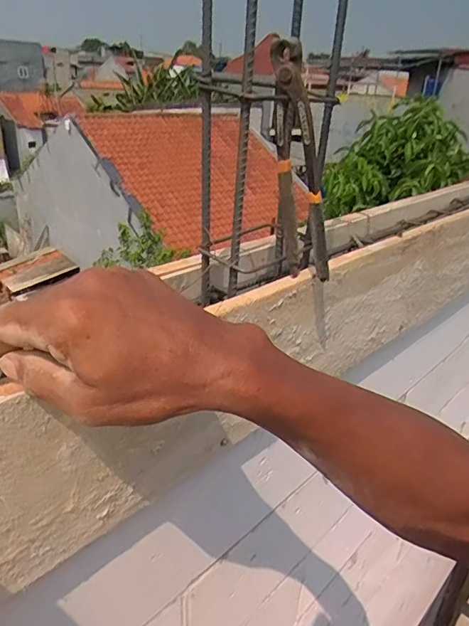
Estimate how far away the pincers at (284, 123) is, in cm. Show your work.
Edge pixels: (293, 38), (318, 278)
Real size: about 22.8 cm
Apparent size = sqrt((318 - 293)^2 + (278 - 38)^2) = 241 px
Focal length: about 480 px
Distance = focal length * real size / apparent size = 480 * 22.8 / 241 = 45.4 cm
